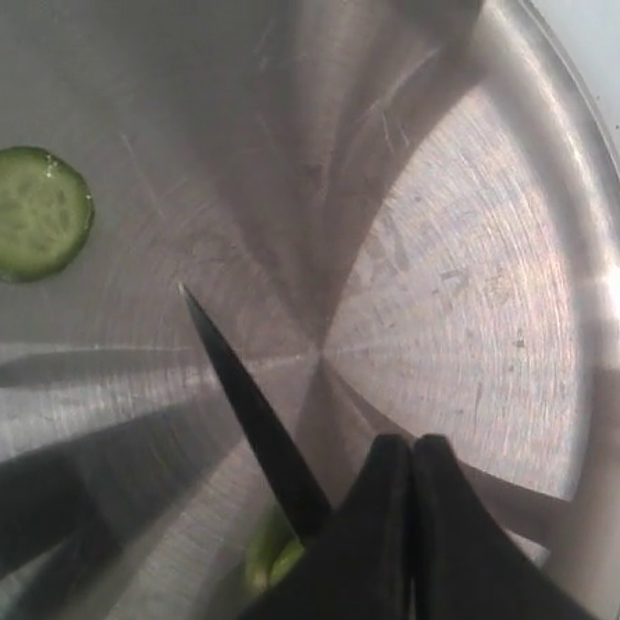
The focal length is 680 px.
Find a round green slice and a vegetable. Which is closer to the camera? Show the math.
Round green slice: at (22, 211), depth ≈ 13.1 cm
Vegetable: at (273, 558), depth ≈ 16.4 cm
Comparison: 13.1 < 16.4
Closer: round green slice
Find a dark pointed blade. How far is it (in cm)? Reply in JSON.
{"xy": [250, 403], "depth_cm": 16.4}
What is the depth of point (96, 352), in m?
0.147
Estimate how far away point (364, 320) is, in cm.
18.7
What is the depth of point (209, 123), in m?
0.165
